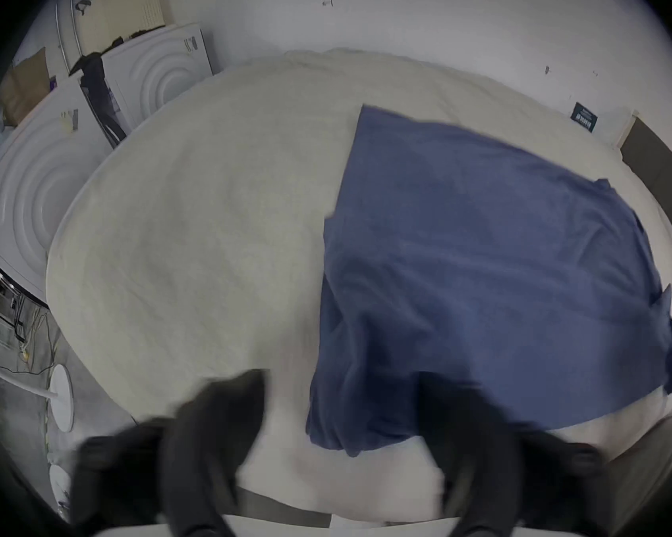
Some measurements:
For point 377,93 and point 526,187, how much farther from the camera is the first? In meters, please.
0.118
Give the depth of point 367,192 relative to the camera. In meters, please.
0.201
Check which of point 518,317 and point 459,124 is farther from the camera.
point 459,124
